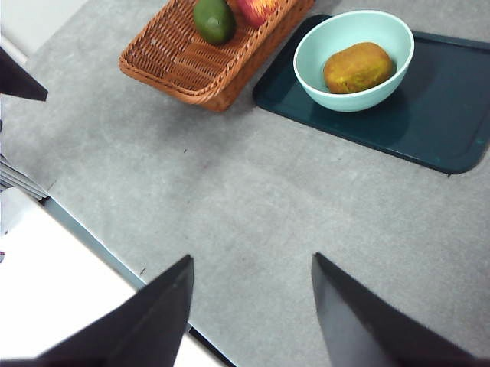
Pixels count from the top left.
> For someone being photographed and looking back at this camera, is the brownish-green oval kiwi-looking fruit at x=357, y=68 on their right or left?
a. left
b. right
a. left
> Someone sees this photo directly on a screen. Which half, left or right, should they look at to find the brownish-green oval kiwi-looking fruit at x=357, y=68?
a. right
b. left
a. right
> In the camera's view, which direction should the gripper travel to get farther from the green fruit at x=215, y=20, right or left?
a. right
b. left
a. right
